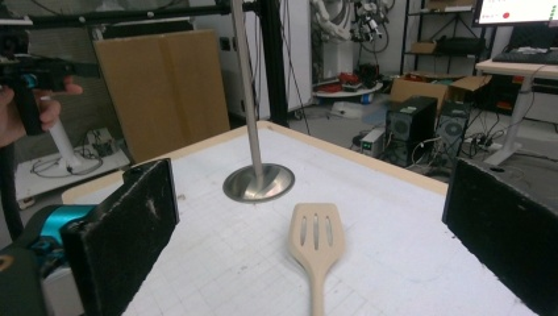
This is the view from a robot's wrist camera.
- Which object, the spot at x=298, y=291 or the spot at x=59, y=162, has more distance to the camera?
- The spot at x=59, y=162
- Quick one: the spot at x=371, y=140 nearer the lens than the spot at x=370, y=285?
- No
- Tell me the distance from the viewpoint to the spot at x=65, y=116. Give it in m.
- 2.23 metres
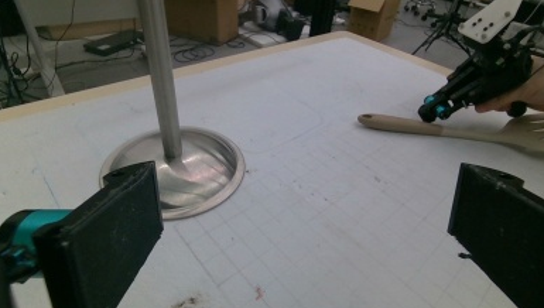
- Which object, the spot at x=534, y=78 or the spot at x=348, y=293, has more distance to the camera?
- The spot at x=534, y=78
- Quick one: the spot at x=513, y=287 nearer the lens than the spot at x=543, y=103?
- Yes
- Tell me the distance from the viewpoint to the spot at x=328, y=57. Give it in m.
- 0.64 metres
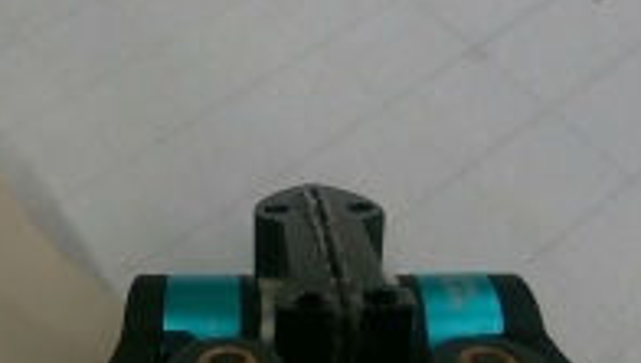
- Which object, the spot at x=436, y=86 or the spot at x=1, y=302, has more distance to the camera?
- The spot at x=436, y=86
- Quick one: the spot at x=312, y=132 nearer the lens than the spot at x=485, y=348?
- No
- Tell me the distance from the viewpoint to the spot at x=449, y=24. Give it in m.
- 0.15 metres
